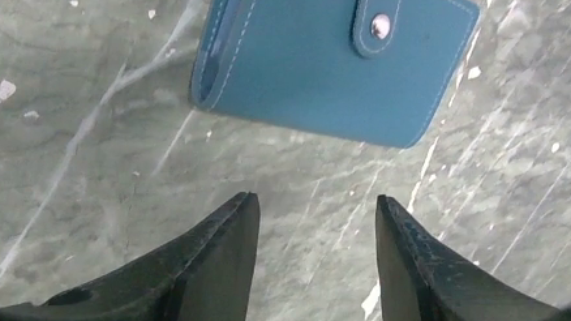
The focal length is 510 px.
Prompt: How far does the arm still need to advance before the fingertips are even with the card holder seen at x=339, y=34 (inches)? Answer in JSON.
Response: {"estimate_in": 3}

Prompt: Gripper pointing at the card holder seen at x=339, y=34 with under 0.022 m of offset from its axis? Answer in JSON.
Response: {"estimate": true}

